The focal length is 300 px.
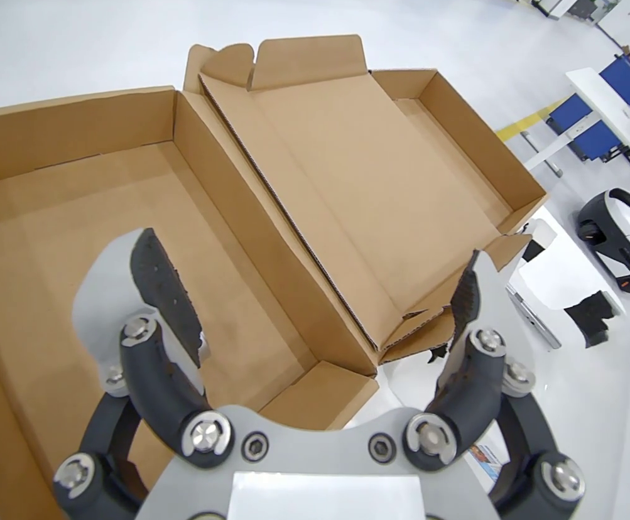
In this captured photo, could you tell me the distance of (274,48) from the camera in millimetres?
323

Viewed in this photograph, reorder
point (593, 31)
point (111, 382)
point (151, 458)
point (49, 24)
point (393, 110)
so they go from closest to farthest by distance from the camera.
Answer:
1. point (111, 382)
2. point (151, 458)
3. point (393, 110)
4. point (49, 24)
5. point (593, 31)

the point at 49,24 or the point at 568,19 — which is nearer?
the point at 49,24

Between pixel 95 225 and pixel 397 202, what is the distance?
305 millimetres

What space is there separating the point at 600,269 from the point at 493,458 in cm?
252.0

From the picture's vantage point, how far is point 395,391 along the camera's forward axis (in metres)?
0.31

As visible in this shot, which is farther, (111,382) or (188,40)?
(188,40)

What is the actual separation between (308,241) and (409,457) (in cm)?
20.8

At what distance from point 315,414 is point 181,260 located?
0.17 meters

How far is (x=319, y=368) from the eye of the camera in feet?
0.90

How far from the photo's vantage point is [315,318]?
26.6 centimetres

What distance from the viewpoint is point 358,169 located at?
1.134ft

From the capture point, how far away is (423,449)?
0.06 m

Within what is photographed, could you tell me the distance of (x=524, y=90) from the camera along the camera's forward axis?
2960 millimetres

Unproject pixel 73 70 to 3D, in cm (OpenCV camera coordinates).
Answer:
(-94.1, -73.2, 106.5)

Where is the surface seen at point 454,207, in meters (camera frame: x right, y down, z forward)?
(0.179, -0.067, 0.377)

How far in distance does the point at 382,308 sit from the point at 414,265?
0.07 meters

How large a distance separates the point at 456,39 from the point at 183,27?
2800 mm

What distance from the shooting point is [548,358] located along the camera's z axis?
0.42 metres

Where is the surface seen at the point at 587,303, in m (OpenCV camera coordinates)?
(0.368, 0.059, 0.389)

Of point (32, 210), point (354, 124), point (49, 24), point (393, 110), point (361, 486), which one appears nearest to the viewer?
point (361, 486)

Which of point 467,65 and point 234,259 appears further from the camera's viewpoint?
point 467,65

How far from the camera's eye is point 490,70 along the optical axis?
2.80m
